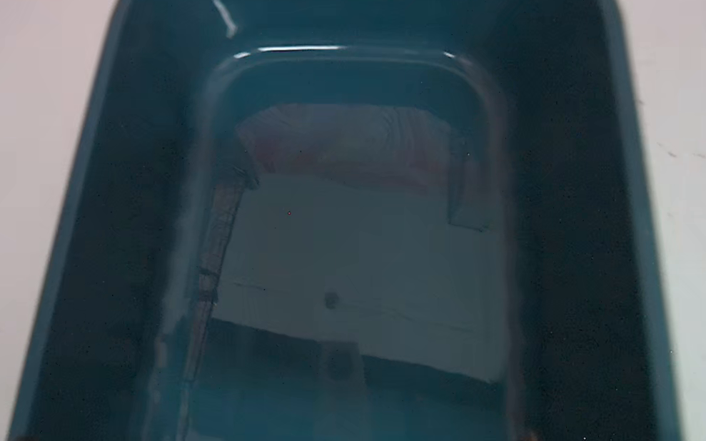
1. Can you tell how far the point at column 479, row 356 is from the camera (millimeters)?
It's 195 mm away.
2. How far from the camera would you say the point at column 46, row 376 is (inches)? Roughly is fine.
The depth is 5 in.
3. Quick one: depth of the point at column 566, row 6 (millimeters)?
Maybe 175 mm.
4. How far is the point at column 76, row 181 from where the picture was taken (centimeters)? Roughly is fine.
Somewhere near 14 cm.
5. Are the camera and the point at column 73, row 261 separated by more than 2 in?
Yep.
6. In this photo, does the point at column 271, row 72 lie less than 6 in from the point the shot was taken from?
Nope.
